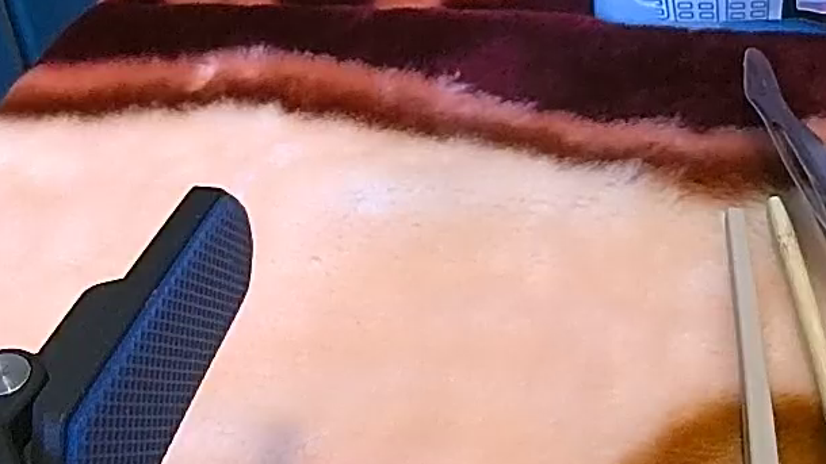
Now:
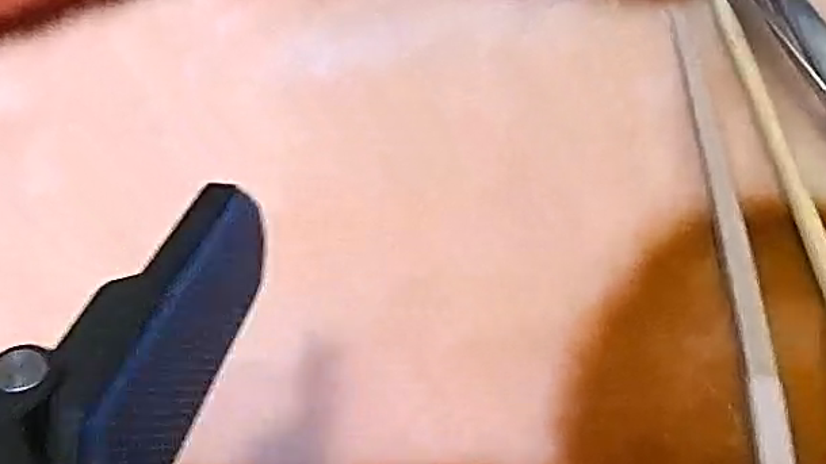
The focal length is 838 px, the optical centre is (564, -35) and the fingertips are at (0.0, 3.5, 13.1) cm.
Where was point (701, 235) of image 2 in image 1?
[728, 421]
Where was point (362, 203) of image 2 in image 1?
[384, 340]
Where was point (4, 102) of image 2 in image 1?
[47, 171]
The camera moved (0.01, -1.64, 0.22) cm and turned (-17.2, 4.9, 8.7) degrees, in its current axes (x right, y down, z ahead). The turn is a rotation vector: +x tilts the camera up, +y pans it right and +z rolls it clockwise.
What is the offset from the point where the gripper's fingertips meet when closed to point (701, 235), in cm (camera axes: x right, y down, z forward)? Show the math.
Same point in image 1: (728, 421)
Lens distortion: too large to triangulate
Estimated depth: about 15.2 cm
Right of the camera: about 2.6 cm
Down from the camera: about 5.1 cm
Offset = (right, down, depth) - fingertips = (2.6, 5.1, 15.2) - (0.0, 3.5, 13.1) = (2.6, 1.6, 2.1) cm
Is that point where the fingertips would close? no
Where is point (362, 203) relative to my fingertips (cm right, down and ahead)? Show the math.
Same point in image 1: (384, 340)
Lens distortion: too large to triangulate
Estimated depth: about 16.2 cm
Right of the camera: about -4.1 cm
Down from the camera: about 4.8 cm
Offset = (right, down, depth) - fingertips = (-4.1, 4.8, 16.2) - (0.0, 3.5, 13.1) = (-4.1, 1.3, 3.1) cm
Is that point where the fingertips would close? no
